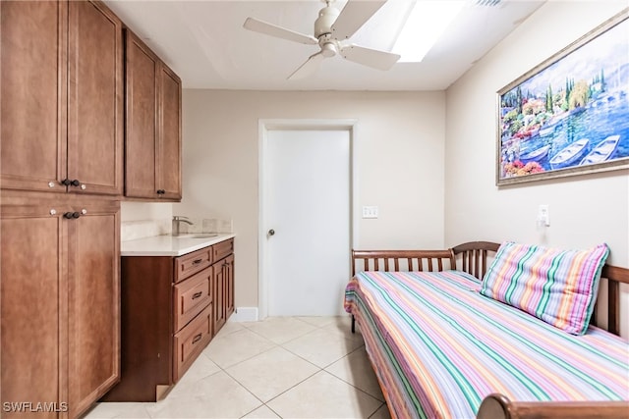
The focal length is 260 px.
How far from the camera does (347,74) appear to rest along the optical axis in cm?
232

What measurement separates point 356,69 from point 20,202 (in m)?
2.27

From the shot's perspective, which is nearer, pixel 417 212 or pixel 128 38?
pixel 128 38

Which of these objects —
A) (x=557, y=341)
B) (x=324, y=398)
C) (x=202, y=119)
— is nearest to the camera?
(x=557, y=341)

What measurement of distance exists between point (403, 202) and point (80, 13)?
2.70m

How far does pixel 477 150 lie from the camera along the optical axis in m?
2.17

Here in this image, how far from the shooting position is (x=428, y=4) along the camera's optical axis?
159 cm

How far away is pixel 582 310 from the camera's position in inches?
46.1

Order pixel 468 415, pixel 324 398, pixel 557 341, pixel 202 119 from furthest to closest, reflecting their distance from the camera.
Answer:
pixel 202 119 > pixel 324 398 > pixel 557 341 > pixel 468 415

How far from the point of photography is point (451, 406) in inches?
29.9

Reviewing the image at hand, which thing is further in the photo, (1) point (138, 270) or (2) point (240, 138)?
(2) point (240, 138)

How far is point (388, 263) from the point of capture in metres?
2.64

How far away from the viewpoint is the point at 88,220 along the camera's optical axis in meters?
1.36

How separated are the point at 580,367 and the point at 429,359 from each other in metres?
0.50

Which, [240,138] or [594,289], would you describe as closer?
[594,289]

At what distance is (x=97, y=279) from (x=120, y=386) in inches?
28.0

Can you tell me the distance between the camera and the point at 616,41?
113cm

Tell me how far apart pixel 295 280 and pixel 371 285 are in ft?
3.60

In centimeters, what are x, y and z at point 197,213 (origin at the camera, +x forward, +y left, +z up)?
(268, 121, -4)

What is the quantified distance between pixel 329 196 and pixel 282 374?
1.68m

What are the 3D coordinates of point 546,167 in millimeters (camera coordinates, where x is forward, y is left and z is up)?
(1494, -1333, 242)

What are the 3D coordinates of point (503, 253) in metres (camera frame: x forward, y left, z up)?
(1.70, -1.23, -0.29)

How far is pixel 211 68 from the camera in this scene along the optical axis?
7.38ft
